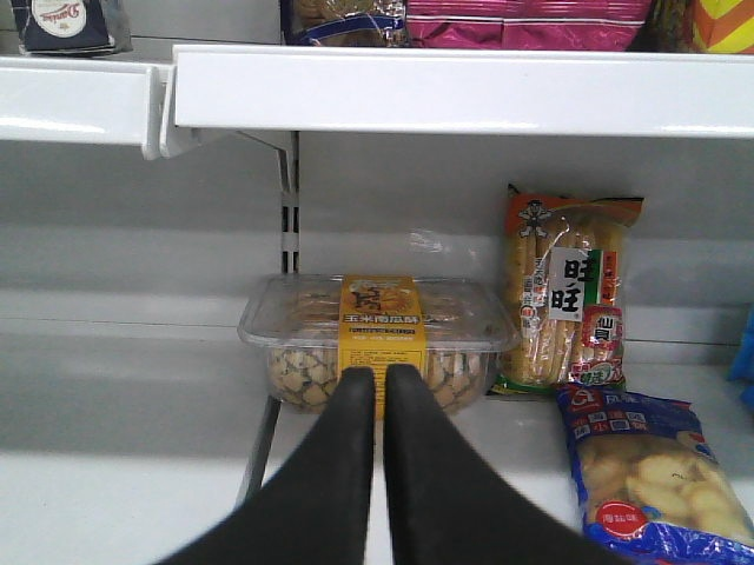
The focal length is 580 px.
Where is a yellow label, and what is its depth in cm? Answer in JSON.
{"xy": [381, 337], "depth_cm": 47.5}
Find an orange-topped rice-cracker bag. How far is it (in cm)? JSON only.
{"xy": [571, 296], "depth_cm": 55.5}
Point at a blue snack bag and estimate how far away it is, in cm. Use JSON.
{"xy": [648, 464], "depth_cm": 41.9}
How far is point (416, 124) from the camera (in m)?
0.219
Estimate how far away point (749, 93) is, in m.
0.216
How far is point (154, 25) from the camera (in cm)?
55.1
